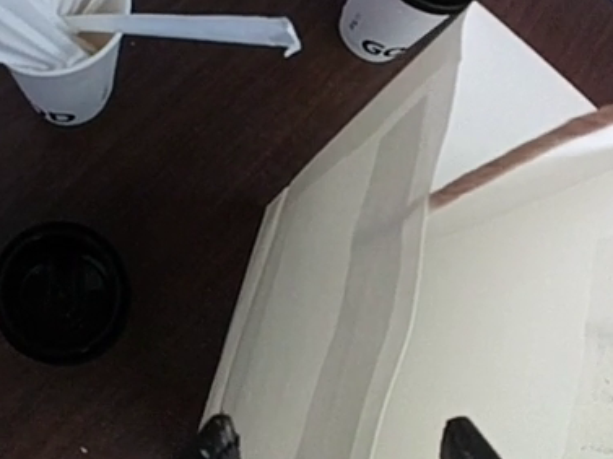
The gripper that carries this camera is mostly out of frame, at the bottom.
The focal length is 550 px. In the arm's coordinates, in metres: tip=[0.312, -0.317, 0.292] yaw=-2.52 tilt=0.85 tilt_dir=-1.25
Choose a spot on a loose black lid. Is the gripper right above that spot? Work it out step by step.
Loose black lid: at (60, 290)
Going straight down, the gripper lands at: (205, 383)
Offset right in the picture ~ -0.098 m
Offset up in the picture ~ 0.052 m
Picture right, in the arm's axes = (cos(yaw), sin(yaw)) = (cos(-2.52), sin(-2.52)) = (-0.813, -0.582)
Picture up, in the arm's axes = (-sin(yaw), cos(yaw)) = (0.582, -0.813)
Move = offset right * picture right + offset up * picture up = -0.098 * (-0.813, -0.582) + 0.052 * (0.582, -0.813) = (0.110, 0.015) m
New position = tip + move = (0.312, -0.317) + (0.110, 0.015) = (0.422, -0.302) m
Distance to move = sqrt(0.110**2 + 0.015**2) = 0.111 m
Lined up (within 0.02 m)? 0.111 >= 0.02, so no
